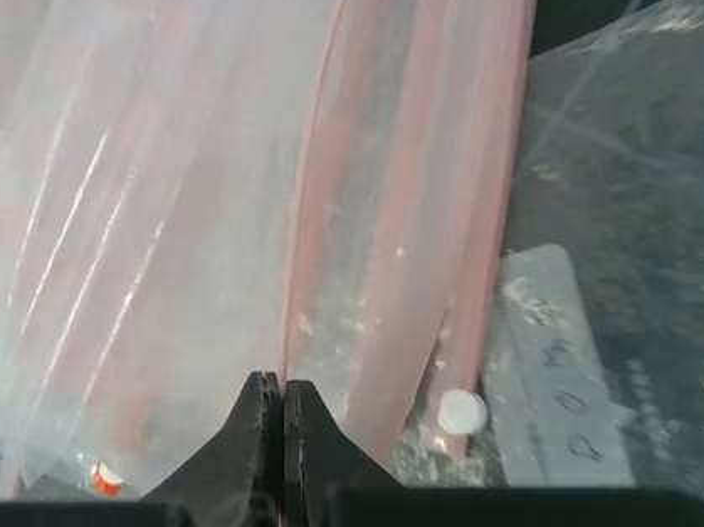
[request] Depth estimate for point <427, 452>, please. Measure in centimetres.
[reply] 23.4 centimetres or so.
[request] Depth estimate for point <355, 381>, please. Measure in centimetres.
[reply] 23.7 centimetres or so.
[request] Depth estimate for point <688, 408>, please. Measure in centimetres.
[reply] 20.7 centimetres or so.
[request] Depth estimate for point <106, 435>, please. Measure in centimetres.
[reply] 28.1 centimetres or so.
[request] Depth estimate for point <182, 292>, please. Measure in centimetres.
[reply] 27.9 centimetres or so.
[request] Depth estimate for point <160, 272>, please. Measure in centimetres.
[reply] 28.6 centimetres or so.
[request] Taking 10 centimetres as the threshold, is point <476, 435> beyond it from the camera? (Y/N)
[reply] Y
